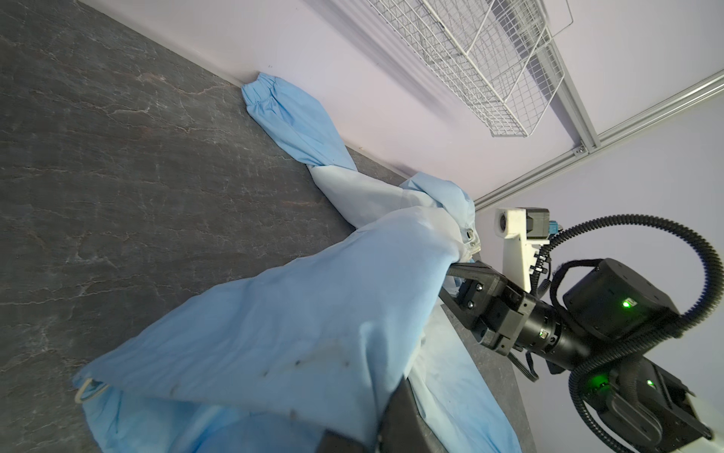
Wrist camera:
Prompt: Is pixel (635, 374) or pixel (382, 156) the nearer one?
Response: pixel (635, 374)

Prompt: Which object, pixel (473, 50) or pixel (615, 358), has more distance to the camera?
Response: pixel (473, 50)

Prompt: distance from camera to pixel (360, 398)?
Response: 8.1cm

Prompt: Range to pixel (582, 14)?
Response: 42.4cm

